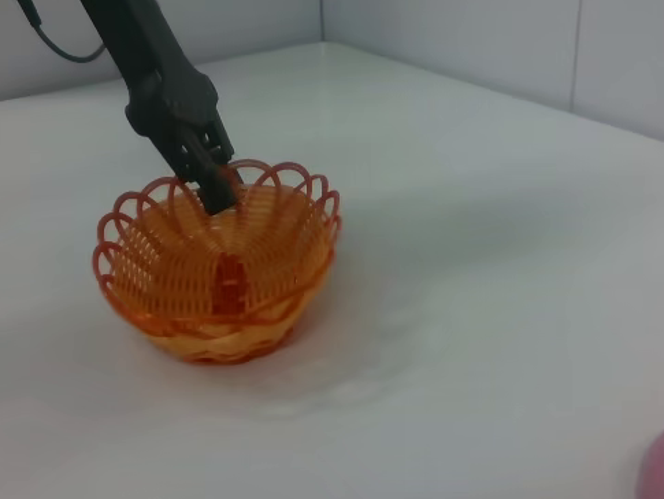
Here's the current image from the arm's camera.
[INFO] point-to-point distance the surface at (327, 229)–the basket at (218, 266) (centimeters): 6.1
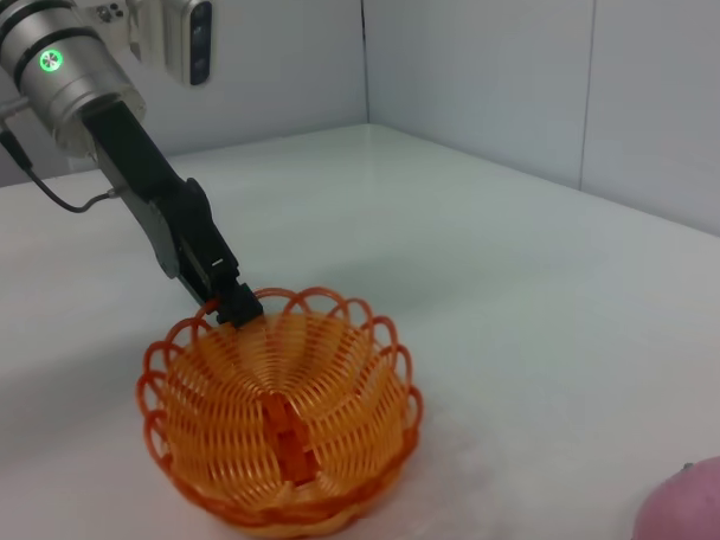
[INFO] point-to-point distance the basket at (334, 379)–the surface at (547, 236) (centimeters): 29.1
